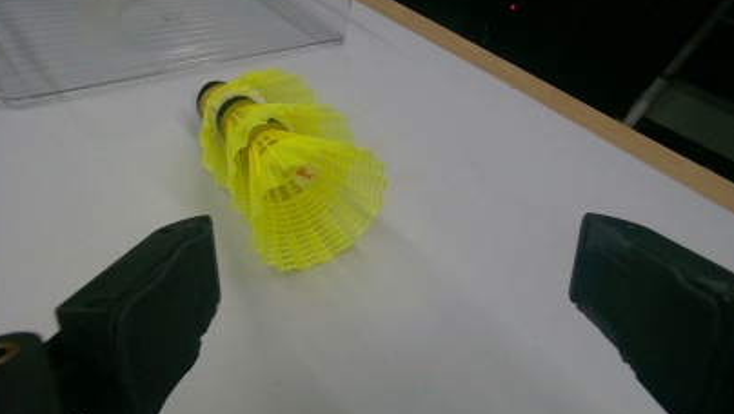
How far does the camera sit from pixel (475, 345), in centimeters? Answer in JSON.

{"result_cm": 17.3}

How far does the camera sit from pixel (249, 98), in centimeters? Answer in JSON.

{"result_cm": 20.2}

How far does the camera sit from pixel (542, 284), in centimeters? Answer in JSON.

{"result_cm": 20.5}

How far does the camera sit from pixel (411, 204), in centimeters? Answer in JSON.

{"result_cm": 22.7}

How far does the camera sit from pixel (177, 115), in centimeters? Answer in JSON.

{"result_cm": 24.0}

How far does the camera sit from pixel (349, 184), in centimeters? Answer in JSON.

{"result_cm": 19.0}

